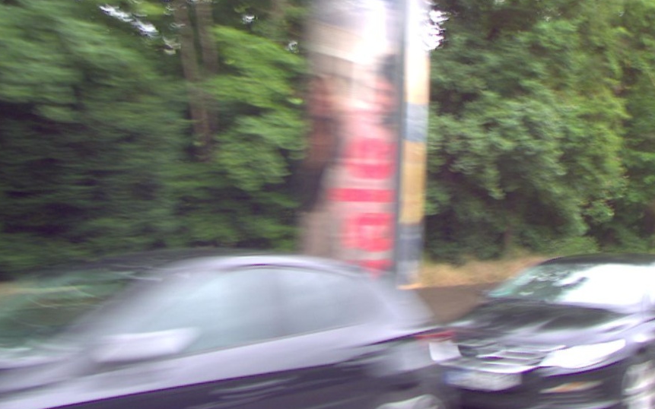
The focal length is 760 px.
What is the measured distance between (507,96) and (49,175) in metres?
10.8

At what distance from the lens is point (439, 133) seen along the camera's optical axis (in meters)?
17.8

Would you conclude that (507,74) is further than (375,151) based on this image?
Yes

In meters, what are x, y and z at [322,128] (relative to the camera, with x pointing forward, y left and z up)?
(8.95, 0.07, 0.85)

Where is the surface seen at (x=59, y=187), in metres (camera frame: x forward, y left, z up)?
(11.15, 4.07, 0.25)

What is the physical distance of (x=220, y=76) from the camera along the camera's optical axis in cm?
1409

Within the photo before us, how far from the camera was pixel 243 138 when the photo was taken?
13509 mm

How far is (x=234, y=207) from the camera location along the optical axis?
1447cm

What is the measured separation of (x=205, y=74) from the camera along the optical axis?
15905mm

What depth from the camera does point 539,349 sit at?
20.3ft

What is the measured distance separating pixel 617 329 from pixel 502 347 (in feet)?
2.96

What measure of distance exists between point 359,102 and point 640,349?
3.98 metres

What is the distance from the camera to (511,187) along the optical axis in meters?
20.5

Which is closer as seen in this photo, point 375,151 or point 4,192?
point 375,151

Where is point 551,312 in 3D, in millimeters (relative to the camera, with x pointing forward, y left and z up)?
(6655, -1899, -893)

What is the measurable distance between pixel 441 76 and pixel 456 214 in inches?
137

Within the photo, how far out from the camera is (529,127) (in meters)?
19.0

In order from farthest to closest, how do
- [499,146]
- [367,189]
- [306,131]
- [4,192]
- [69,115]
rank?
[499,146], [4,192], [69,115], [306,131], [367,189]

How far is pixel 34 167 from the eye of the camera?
440 inches

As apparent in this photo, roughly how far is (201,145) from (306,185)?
8465mm

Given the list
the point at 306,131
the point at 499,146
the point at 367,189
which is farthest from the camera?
the point at 499,146

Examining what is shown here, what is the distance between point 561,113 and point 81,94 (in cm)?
1138
